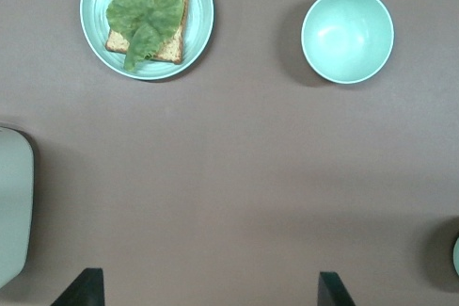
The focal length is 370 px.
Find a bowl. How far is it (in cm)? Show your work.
Location: (347, 37)
Edge pixels: (301, 35), (393, 35)
Span in pixels = 393 - 301 = 92 px
Physical span: about 13.3 cm
Depth = focal length * physical span / span in pixels = 370 * 13.3 / 92 = 53.5 cm
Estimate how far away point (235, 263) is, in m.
0.613
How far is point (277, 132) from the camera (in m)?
0.591
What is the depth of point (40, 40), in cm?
56.7
